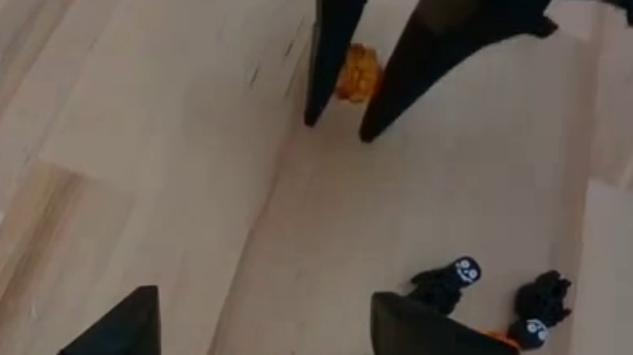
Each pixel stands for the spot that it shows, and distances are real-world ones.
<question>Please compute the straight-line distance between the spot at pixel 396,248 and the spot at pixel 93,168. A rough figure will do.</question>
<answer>approximately 13 cm</answer>
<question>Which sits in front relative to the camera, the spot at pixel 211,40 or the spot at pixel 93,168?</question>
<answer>the spot at pixel 93,168</answer>
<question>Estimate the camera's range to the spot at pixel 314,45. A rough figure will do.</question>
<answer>approximately 21 cm</answer>
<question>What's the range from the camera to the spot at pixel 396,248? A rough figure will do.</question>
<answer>approximately 23 cm</answer>
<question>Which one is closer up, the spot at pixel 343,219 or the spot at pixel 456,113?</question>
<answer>the spot at pixel 343,219</answer>
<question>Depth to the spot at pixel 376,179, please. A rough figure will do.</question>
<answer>approximately 24 cm</answer>
